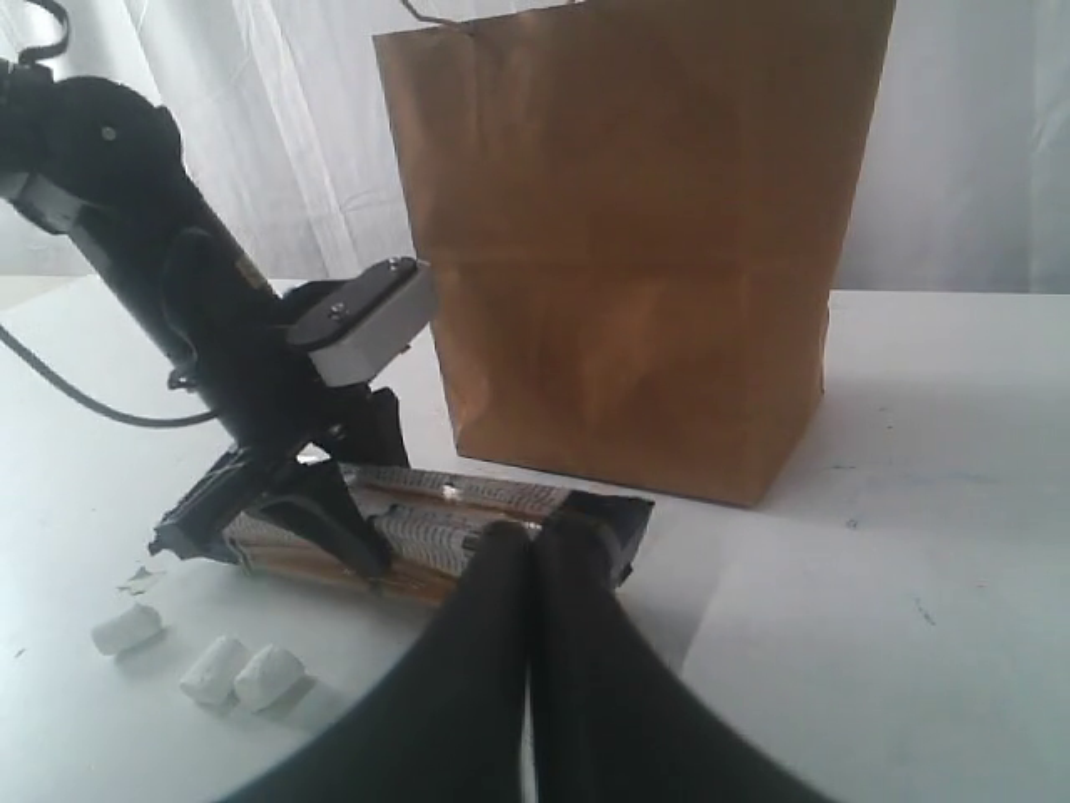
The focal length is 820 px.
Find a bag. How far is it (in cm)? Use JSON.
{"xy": [636, 251], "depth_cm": 43.4}
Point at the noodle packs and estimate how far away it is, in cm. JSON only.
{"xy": [435, 519], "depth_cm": 38.3}
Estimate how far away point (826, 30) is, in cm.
35.8
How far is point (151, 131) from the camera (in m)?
0.371
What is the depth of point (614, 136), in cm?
41.3
